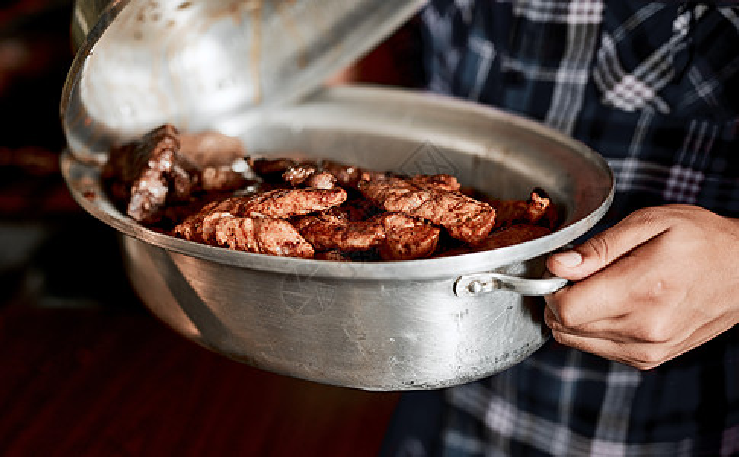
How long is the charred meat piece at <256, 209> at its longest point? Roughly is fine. 4 inches
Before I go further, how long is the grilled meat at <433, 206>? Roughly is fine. 3 inches
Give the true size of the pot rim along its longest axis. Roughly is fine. 11 inches
